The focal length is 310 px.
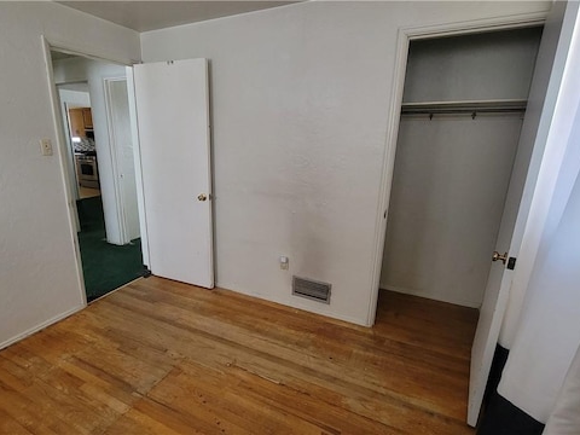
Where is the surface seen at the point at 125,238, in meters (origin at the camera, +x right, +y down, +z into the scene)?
(-2.11, 0.27, 3.73)

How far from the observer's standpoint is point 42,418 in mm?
1422

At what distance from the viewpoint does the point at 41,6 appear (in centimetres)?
182

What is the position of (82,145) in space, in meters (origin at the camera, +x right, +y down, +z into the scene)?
(-4.75, -1.64, 6.58)

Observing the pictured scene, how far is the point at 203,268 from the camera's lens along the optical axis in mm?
2765

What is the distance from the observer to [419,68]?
257 centimetres

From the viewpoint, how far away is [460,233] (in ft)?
8.95

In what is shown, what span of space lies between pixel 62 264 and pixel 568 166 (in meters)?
2.89

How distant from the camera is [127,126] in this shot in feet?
11.7

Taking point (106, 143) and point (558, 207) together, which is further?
point (106, 143)

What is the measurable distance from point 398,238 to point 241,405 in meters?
1.99

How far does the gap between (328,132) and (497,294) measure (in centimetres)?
133

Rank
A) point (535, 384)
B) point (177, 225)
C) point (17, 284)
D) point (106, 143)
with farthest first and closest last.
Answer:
point (106, 143) → point (177, 225) → point (17, 284) → point (535, 384)

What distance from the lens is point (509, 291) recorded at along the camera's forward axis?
4.52 ft

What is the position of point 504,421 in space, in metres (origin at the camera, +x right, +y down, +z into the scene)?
(0.73, 0.71, 1.16)

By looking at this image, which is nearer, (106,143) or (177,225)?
(177,225)

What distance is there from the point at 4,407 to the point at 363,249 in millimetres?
2293

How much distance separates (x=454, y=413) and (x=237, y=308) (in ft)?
5.09

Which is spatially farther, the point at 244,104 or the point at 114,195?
the point at 114,195

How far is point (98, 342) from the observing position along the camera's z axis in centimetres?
199

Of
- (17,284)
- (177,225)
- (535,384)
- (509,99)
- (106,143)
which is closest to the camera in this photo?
(535,384)

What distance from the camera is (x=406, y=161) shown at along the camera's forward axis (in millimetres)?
2761

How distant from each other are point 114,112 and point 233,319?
9.00 ft
